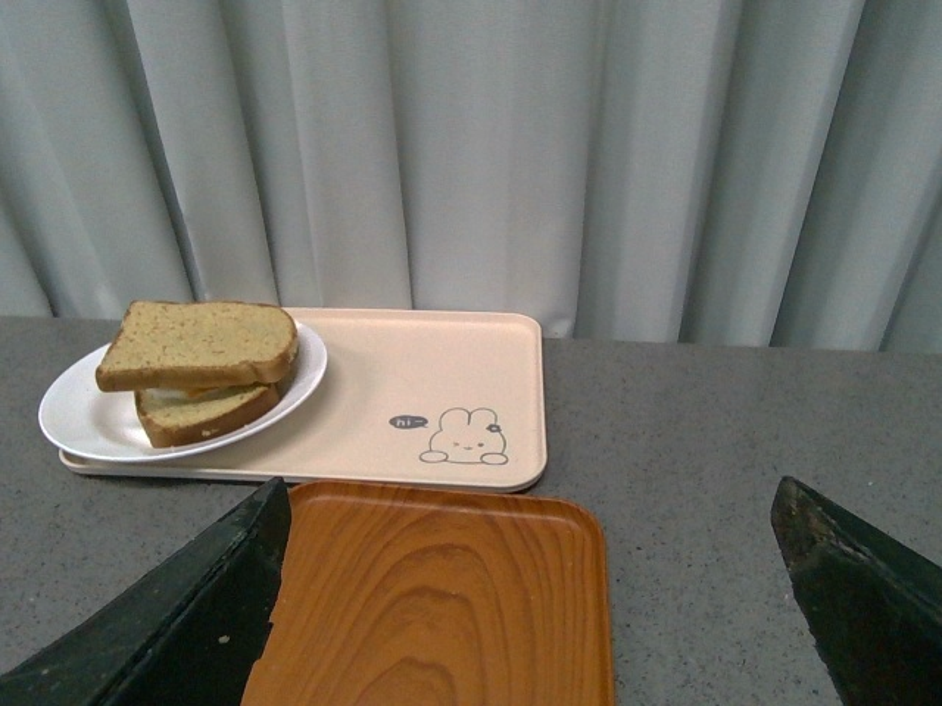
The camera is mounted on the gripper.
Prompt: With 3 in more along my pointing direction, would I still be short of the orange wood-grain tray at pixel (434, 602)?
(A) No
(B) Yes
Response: (B)

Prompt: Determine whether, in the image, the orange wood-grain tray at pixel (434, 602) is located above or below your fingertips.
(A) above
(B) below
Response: (B)

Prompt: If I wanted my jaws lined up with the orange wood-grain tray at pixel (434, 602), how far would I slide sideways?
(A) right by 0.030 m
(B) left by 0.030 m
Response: (B)

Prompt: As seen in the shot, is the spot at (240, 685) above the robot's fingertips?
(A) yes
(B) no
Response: (B)

